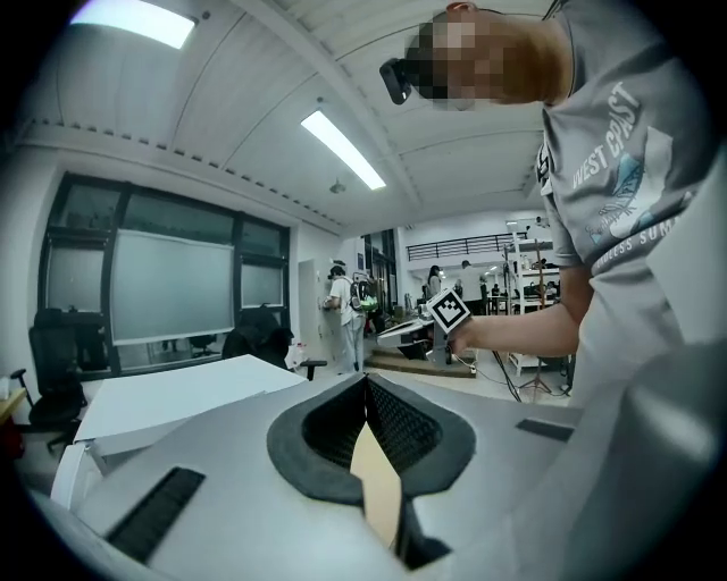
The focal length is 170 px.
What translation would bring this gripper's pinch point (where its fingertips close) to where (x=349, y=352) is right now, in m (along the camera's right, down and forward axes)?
(-0.253, 0.897, 2.394)

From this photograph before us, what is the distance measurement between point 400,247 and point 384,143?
153.62 inches

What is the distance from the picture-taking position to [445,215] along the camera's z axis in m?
2.909

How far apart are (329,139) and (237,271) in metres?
2.182

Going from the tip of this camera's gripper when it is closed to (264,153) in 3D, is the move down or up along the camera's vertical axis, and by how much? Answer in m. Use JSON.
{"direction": "up", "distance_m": 1.692}

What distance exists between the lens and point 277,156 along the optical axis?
5.385 ft

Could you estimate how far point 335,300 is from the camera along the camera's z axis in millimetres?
2346

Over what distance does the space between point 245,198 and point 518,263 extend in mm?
3959

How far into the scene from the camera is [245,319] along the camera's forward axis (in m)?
1.033

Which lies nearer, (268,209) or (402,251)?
(268,209)

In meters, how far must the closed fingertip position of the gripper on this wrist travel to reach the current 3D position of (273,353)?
1.416

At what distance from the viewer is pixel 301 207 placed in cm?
288.2

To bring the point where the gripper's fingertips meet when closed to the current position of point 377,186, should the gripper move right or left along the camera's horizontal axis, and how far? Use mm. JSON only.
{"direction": "right", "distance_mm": 143}

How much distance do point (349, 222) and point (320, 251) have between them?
3.276ft

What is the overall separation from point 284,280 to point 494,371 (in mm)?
3813

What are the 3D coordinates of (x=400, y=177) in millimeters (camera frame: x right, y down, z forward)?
(461, -1488, 2001)

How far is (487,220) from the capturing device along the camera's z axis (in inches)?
180.88

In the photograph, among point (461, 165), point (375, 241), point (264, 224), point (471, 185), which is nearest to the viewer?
point (461, 165)

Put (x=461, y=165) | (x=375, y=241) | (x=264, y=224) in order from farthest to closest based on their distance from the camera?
1. (x=375, y=241)
2. (x=264, y=224)
3. (x=461, y=165)

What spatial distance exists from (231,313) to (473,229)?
6464mm

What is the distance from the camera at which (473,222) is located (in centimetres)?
480.4

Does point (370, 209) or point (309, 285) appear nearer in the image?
point (309, 285)

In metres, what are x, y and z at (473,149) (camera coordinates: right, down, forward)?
(1.332, -1.749, 1.553)

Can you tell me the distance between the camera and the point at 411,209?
124.61 inches

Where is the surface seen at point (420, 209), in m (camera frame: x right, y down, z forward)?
(1.052, -1.537, 2.997)

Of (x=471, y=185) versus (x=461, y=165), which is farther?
(x=471, y=185)

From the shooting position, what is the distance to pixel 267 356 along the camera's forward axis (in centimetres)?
115.2
